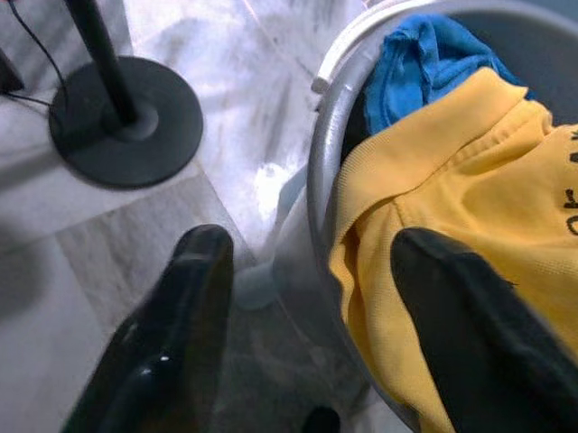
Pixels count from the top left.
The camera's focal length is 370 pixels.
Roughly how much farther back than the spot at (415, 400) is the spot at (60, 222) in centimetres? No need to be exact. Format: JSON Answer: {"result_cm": 52}
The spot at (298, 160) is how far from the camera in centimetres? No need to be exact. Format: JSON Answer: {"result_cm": 78}
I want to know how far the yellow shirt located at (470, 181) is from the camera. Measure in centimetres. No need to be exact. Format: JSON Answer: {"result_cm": 20}
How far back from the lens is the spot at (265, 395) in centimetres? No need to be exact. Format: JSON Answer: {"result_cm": 66}
